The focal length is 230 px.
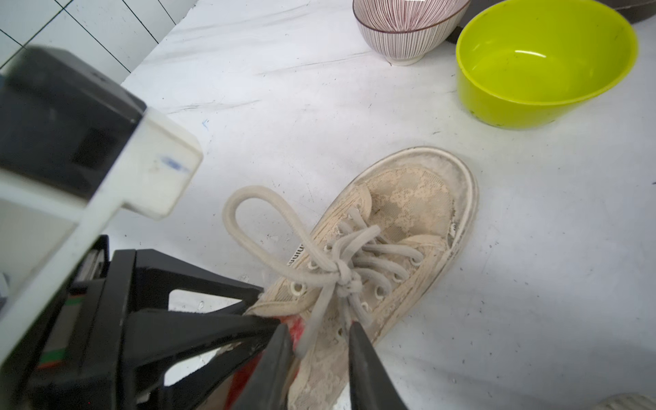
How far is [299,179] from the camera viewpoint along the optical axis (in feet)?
0.817

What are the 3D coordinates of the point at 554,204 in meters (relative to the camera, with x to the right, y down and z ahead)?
(0.188, 0.000, 0.183)

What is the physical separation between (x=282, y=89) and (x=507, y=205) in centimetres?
28.1

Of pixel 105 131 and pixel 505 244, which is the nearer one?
pixel 105 131

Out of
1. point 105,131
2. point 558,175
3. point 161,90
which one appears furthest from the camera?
point 161,90

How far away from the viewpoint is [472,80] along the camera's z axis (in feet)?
0.624

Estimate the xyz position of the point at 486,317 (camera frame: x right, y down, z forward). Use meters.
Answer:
(0.122, 0.077, 0.167)

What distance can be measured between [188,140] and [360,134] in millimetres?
199

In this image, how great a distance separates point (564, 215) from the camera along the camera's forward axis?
0.586ft

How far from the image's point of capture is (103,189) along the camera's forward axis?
0.238ft

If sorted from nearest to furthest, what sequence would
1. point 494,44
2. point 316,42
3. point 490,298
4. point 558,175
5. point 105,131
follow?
1. point 105,131
2. point 490,298
3. point 558,175
4. point 494,44
5. point 316,42

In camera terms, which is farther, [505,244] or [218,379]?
[505,244]

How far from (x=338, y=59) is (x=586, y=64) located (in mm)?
240

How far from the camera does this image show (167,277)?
0.128 m

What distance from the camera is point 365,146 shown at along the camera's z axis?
0.245m

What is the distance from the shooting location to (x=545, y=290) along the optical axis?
0.164 metres

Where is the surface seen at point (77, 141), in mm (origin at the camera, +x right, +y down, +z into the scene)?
(-72, -18, 68)

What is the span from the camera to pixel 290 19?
372 mm

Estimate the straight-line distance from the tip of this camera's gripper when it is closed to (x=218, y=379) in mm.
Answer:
71

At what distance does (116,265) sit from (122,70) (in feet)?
1.744

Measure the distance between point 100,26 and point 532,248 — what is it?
69.0 centimetres

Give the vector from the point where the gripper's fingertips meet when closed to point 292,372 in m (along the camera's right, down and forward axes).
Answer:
(-0.013, 0.020, 0.009)

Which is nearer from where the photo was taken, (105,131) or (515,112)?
(105,131)

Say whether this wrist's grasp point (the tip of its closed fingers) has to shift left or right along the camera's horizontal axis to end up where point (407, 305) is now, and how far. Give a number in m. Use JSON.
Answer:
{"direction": "right", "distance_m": 0.055}

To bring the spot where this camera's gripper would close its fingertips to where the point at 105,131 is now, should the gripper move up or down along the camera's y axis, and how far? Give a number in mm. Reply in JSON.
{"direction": "up", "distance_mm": 72}

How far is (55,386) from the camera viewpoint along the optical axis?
0.069m

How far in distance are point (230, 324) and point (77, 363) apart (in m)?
0.053
